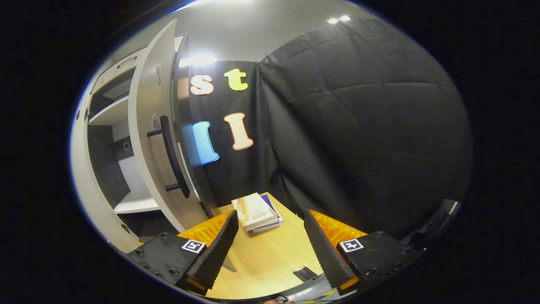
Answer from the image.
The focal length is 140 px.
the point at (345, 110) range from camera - 55.8 cm
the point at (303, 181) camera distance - 94.7 cm
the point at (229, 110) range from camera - 94.7 cm
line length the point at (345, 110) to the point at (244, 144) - 74.2 cm
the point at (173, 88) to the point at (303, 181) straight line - 96.7 cm
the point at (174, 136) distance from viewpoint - 32.6 cm
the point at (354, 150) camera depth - 58.6 cm
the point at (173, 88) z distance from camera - 29.0 cm
